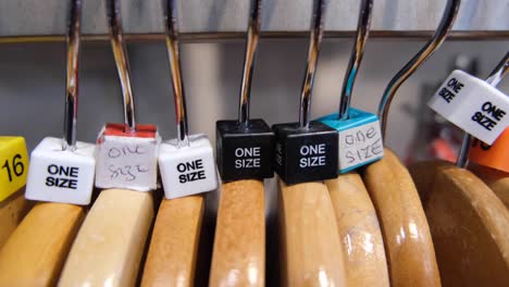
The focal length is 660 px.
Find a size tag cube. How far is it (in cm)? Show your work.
Location: (61, 173)
Edges: (28, 176), (95, 169)
Size in pixels = sqrt((95 - 28)**2 + (176 - 169)**2) = 67 px
Real size ~ 1.6 cm
Depth = focal length * real size / size in pixels = 660 * 1.6 / 67 = 15.8 cm
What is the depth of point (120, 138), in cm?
15.7
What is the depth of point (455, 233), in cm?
17.1
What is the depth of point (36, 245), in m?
0.145
